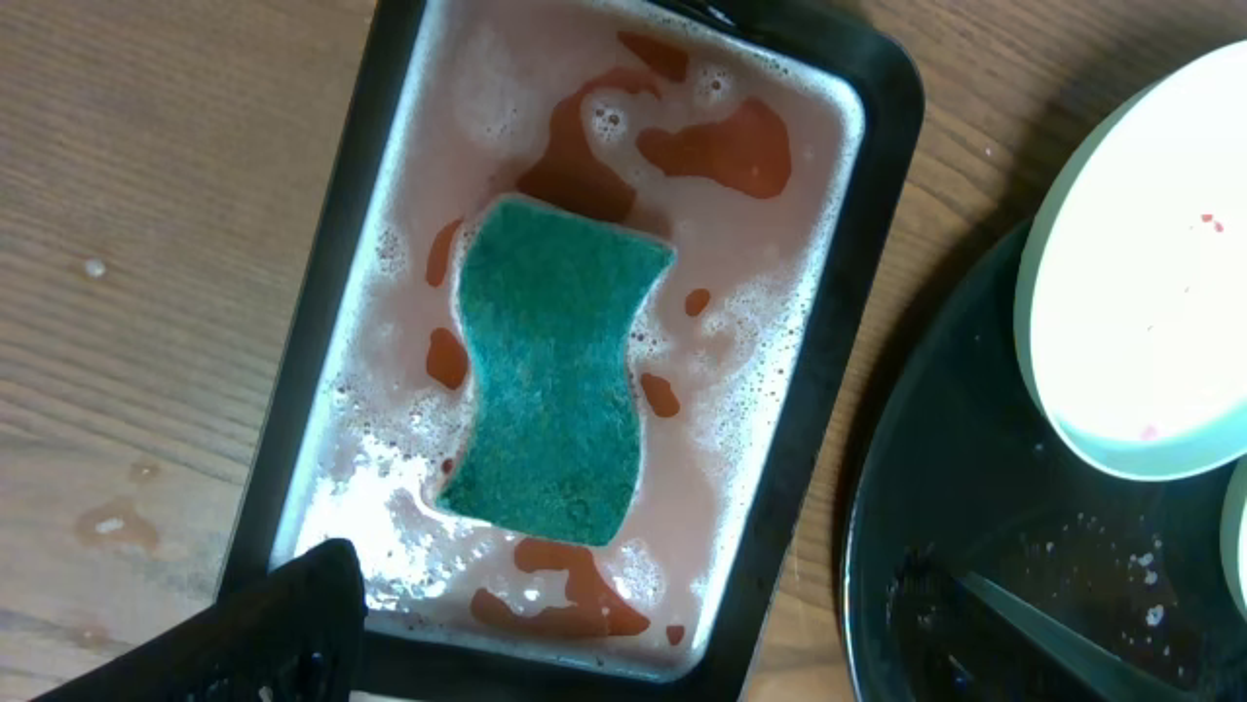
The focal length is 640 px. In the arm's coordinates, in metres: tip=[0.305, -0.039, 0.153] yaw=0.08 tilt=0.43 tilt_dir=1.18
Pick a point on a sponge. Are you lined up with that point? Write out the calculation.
Sponge: pixel (556, 371)
Going straight down, the gripper lands at: (548, 417)
Gap right in the picture: about 0.002 m
Gap up in the picture: about 0.017 m
Picture right, in the arm's axes = (cos(yaw), sin(yaw)) = (cos(0.08), sin(0.08)) = (0.997, 0.080)
Picture up, in the arm's axes = (-sin(yaw), cos(yaw)) = (-0.080, 0.997)
Move = gap right * picture right + gap up * picture up = 0.002 * (0.997, 0.080) + 0.017 * (-0.080, 0.997) = (0.001, 0.017) m
Target = tip + move = (0.305, -0.039) + (0.001, 0.017) = (0.306, -0.022) m
Distance to move = sqrt(0.001^2 + 0.017^2) = 0.017 m
Lined up (within 0.02 m)? 0.017 < 0.02, so yes
